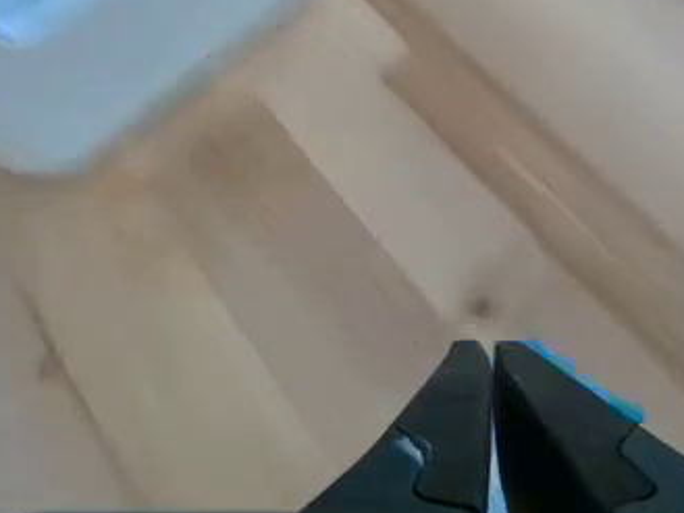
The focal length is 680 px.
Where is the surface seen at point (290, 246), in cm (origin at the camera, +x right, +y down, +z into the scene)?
(-1.3, -0.3, 18.9)

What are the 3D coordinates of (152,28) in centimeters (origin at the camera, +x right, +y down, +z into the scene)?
(-5.0, -6.2, 19.3)

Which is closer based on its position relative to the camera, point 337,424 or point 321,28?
point 337,424

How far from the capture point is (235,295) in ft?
0.621

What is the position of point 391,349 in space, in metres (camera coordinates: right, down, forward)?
(0.013, 0.024, 0.174)

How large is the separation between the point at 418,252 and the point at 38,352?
0.111 m

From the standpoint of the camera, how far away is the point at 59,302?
0.671ft

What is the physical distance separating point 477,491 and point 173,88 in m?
0.178

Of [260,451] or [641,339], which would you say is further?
[260,451]

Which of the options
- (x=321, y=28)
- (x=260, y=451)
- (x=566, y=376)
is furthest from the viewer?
(x=321, y=28)

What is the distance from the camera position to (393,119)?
19.0 centimetres

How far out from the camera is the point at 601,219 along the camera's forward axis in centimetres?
16.7

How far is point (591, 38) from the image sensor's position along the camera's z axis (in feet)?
0.589

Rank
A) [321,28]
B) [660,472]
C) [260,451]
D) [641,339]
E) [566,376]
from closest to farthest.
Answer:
[660,472], [566,376], [641,339], [260,451], [321,28]

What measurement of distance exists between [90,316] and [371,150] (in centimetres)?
9.1

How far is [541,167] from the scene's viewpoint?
0.175 meters

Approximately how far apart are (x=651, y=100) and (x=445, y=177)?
0.193 ft

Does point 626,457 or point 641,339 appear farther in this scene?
point 641,339

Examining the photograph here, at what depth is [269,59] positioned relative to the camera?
0.676ft

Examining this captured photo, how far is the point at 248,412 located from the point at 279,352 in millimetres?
17

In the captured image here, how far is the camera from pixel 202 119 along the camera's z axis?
207 millimetres

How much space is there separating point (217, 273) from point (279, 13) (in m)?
0.082

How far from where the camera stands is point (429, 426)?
0.244 ft
